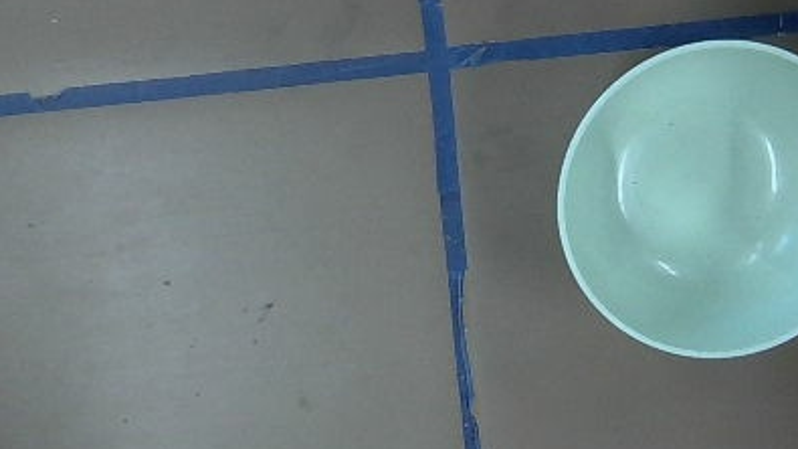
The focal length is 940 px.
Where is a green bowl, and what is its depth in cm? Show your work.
Position in the image: (720, 181)
Endpoints: (719, 41), (719, 356)
Size in the image = 356 - 41 = 315 px
Physical size ≈ 13.6 cm
Distance from the camera = focal length * physical size / size in the image = 940 * 13.6 / 315 = 40.6 cm
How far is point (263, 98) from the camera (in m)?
0.439
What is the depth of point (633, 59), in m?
0.436
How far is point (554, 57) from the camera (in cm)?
43.6
